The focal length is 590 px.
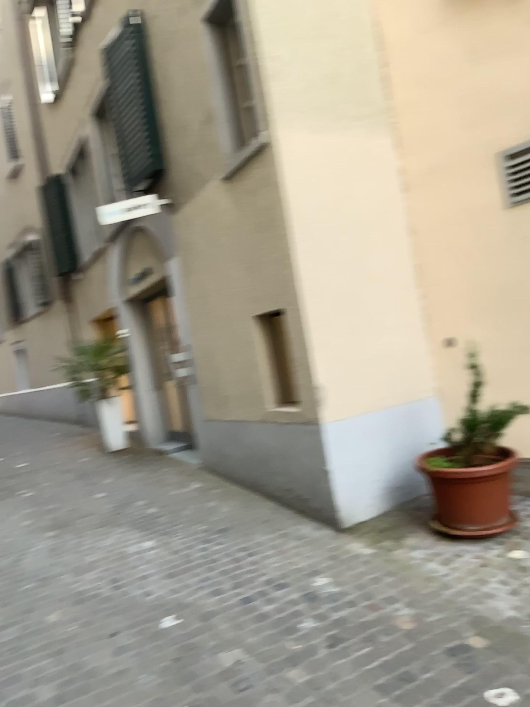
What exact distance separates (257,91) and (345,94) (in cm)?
70

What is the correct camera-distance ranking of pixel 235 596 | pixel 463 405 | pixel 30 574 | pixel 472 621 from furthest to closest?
pixel 463 405
pixel 30 574
pixel 235 596
pixel 472 621

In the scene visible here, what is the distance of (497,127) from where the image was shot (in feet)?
12.5

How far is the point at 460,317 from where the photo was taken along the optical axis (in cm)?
420

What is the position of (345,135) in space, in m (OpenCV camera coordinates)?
(0.57, -1.57, 4.31)

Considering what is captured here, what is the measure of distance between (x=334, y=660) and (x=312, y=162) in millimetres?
3079

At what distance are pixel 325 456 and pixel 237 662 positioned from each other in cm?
159

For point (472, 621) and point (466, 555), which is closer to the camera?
point (472, 621)

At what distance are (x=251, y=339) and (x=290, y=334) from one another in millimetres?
576

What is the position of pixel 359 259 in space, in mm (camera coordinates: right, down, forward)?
(667, -660, 4270)

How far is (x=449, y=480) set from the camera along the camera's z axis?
3.39 meters

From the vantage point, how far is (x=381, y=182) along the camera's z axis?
4.43m

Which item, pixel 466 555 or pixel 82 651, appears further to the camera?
pixel 466 555

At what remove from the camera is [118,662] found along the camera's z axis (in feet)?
8.90

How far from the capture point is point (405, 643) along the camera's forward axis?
2.58 metres

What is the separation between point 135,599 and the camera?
332 cm

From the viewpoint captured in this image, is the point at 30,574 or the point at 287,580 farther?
the point at 30,574

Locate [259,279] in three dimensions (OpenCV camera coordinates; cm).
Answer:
(-5, -54, 439)

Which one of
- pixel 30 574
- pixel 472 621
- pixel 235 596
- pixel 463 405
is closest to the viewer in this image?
pixel 472 621

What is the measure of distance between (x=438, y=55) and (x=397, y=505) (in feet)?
10.3

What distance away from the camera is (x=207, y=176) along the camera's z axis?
16.2 ft

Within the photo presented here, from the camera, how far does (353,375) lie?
13.6 feet

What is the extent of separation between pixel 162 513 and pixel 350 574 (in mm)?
1959
